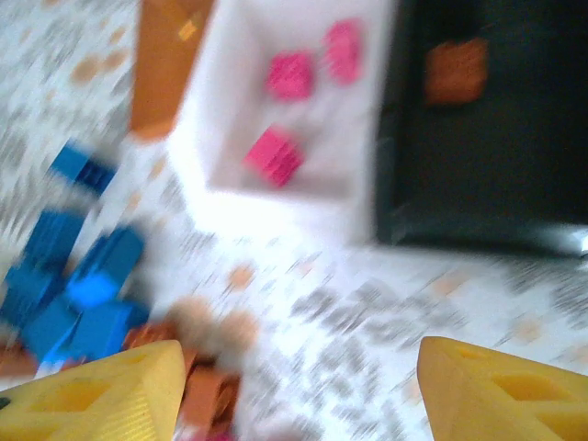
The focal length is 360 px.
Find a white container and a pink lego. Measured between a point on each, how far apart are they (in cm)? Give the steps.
White container: pixel (227, 107), depth ~ 25.4 cm
Pink lego: pixel (277, 156), depth ~ 24.7 cm
Difference in the image plane ~ 5.1 cm
Depth difference = 25.4 - 24.7 = 0.7 cm
Distance = sqrt(difference in the image plane**2 + depth difference**2) = sqrt(5.1**2 + 0.7**2) = 5.1 cm
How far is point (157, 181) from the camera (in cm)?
31.7
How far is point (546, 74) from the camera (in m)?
0.234
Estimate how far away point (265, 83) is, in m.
0.298
